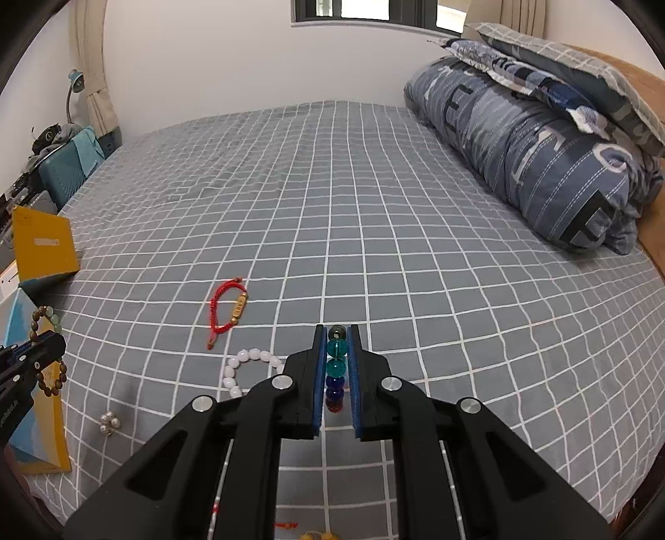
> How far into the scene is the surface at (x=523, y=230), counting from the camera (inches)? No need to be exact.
~16 inches
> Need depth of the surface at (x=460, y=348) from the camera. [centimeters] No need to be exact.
~24 centimeters
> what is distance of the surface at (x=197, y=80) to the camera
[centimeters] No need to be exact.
~73 centimeters
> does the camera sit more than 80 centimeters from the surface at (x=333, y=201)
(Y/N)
N
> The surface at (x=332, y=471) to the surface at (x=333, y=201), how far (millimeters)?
~417 millimeters
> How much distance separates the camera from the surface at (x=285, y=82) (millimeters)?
~807 millimeters
